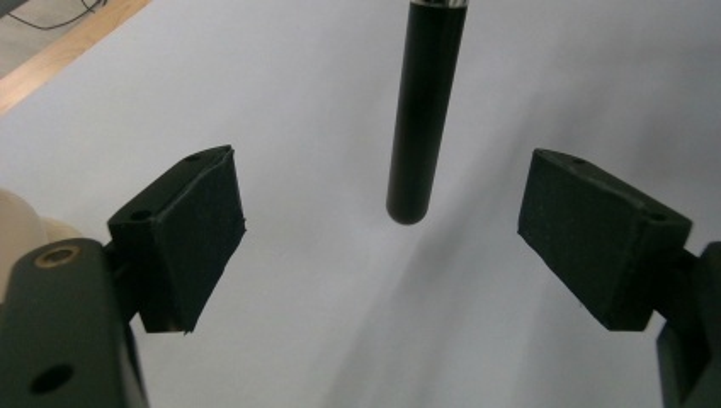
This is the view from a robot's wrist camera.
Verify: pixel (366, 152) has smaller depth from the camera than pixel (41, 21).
yes
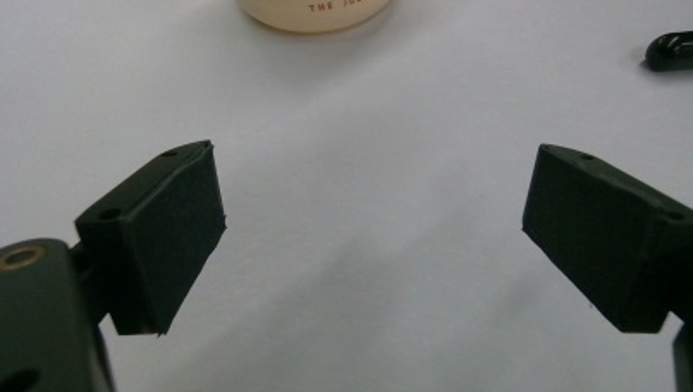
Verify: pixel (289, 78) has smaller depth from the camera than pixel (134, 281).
no
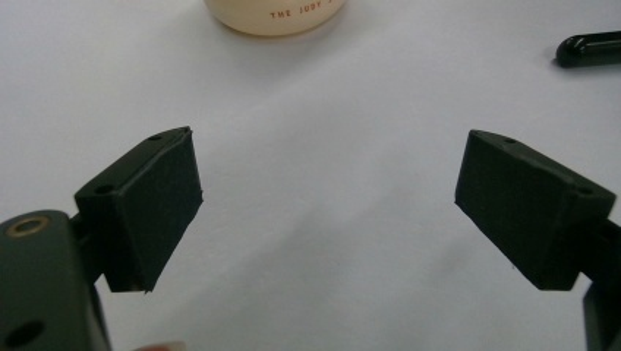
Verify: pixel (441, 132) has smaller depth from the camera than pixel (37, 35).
yes
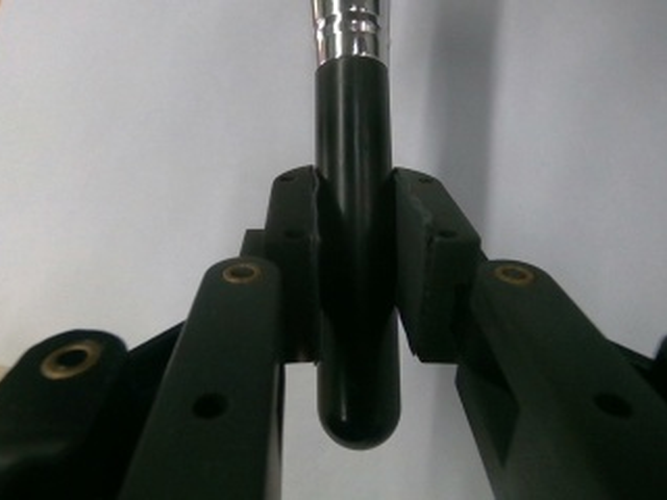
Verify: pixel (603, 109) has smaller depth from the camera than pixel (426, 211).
no
